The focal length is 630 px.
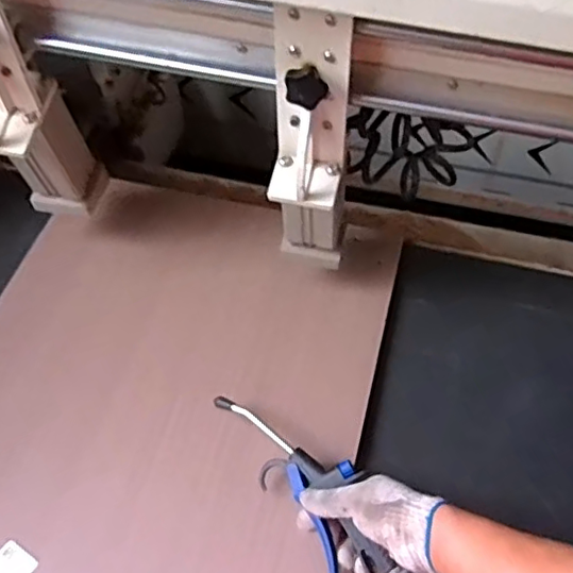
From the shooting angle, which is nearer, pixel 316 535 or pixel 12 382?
pixel 316 535

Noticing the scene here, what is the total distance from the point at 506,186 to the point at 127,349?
1.186 meters

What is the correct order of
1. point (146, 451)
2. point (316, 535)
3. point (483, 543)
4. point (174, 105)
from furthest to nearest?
point (174, 105) > point (146, 451) > point (316, 535) > point (483, 543)

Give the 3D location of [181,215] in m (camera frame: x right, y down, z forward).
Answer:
(-0.142, -0.094, 0.899)

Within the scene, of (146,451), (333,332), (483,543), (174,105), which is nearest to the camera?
(483,543)

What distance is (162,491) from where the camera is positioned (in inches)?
26.47

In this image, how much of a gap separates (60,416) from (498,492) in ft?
1.661

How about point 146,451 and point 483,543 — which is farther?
point 146,451

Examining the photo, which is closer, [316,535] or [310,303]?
[316,535]

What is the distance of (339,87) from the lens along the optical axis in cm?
57.6

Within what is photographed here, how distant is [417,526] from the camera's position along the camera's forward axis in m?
0.545

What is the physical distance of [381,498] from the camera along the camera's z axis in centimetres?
56.7

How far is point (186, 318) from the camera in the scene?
0.805 metres

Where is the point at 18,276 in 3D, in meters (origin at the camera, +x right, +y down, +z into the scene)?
(-0.335, -0.008, 0.838)

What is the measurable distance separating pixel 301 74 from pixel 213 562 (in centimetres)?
47.4

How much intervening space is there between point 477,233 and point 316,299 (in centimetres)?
56.0

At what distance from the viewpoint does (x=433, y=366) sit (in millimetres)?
775

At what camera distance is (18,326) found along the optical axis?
0.791 meters

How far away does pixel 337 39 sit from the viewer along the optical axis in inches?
21.27

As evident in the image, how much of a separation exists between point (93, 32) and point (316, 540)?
0.548 meters

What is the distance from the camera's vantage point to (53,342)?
30.71 inches

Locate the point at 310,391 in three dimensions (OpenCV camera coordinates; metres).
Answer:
(0.030, 0.128, 0.754)

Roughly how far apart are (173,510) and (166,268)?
0.326 metres
